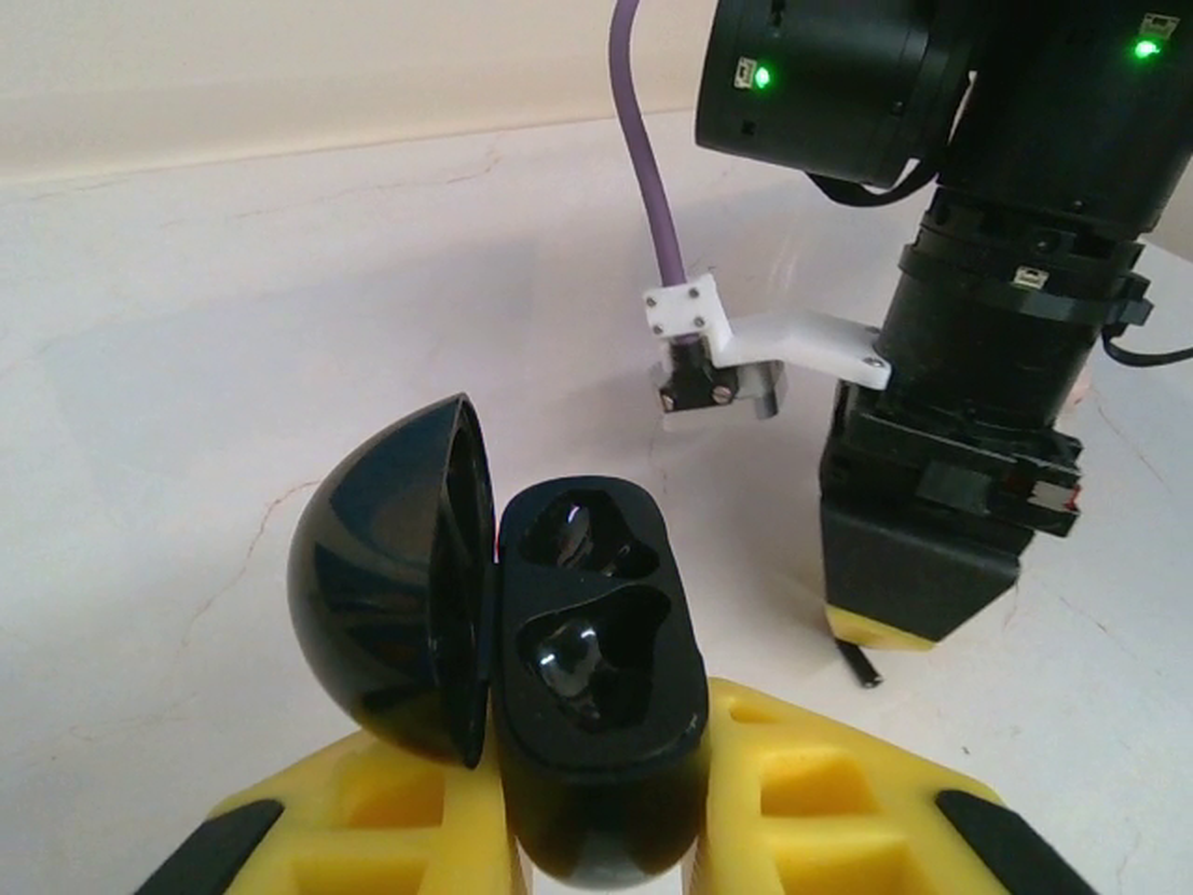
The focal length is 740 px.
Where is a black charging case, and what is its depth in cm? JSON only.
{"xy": [429, 616], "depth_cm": 6.5}
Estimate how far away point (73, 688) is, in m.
0.218
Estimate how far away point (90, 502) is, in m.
0.267
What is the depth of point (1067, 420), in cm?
40.1
